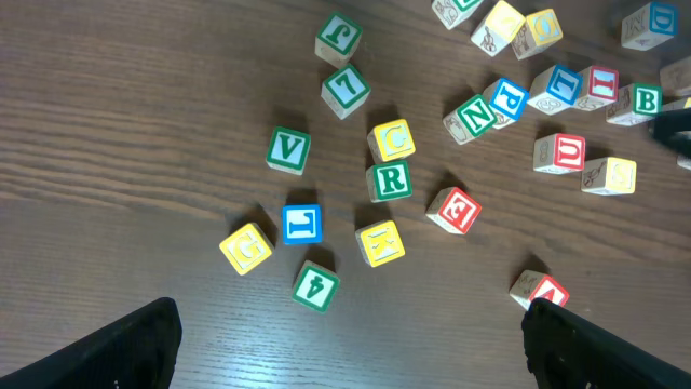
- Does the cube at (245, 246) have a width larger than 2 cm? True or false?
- True
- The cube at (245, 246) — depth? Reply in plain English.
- The cube at (245, 246) sits about 27.1 cm away.
